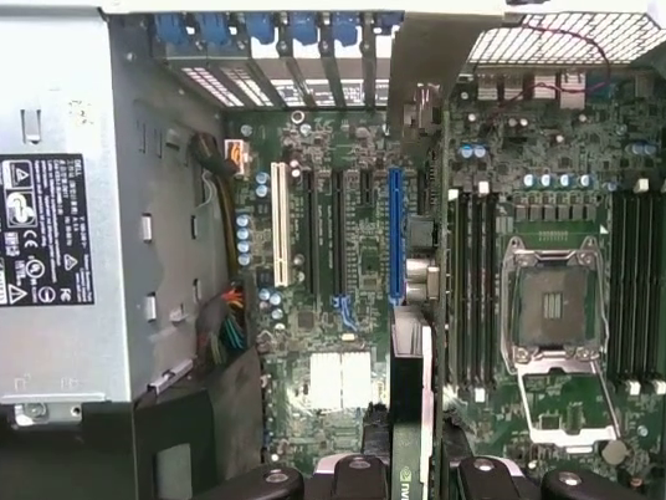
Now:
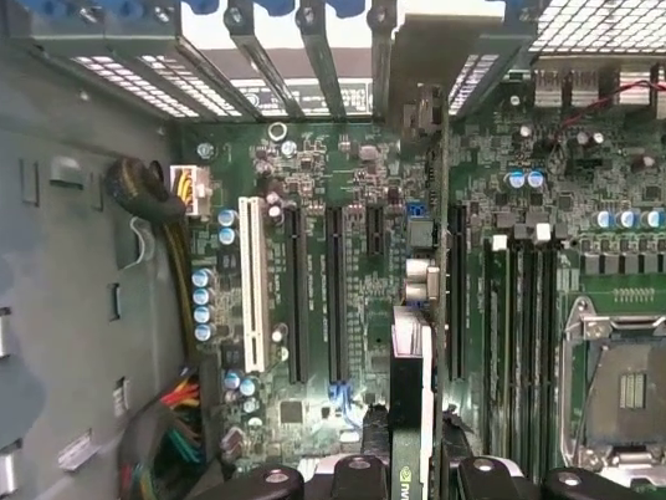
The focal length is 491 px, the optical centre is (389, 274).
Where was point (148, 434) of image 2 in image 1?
[215, 315]
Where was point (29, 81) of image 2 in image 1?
[159, 83]
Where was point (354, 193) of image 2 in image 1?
[352, 161]
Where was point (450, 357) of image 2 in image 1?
hidden
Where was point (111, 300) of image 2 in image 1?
[191, 225]
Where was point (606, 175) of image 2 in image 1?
[532, 149]
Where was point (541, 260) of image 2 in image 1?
[484, 210]
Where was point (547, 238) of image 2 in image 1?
[486, 191]
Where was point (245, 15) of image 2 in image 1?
[288, 45]
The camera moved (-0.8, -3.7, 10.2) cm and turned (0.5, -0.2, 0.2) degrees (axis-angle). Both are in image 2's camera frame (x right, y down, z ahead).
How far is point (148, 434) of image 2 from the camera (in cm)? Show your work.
In image 1: (215, 315)
Lens distortion: small
With the camera's turn undone = (215, 315) rotated by (-0.5, 0.2, -0.2) degrees = (217, 320)
Parallax in y = 320 - 434 = -114 px
Pixels from centre = 320 - 274 = 46 px
Depth = (focal length * move down - pixels from centre * move ahead) / parallax = (491 * (-3.7) - 46 * 10.2) / (-114) = (-1816.7 - 469.2) / (-114) = -2285.9 / (-114) = 20.1 cm
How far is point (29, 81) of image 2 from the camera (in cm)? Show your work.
In image 1: (159, 83)
Lens distortion: small
With the camera's turn undone = (159, 83) rotated by (-0.5, 0.2, -0.2) degrees = (161, 89)
Parallax in x = 161 - 29 = 132 px
Pixels from centre = 161 - 389 = -228 px
Depth = (focal length * move right - pixels from centre * move ahead) / parallax = (491 * (-0.8) - (-228) * 10.2) / 132 = (-392.8 - (-2325.6)) / 132 = 1932.8 / 132 = 14.6 cm
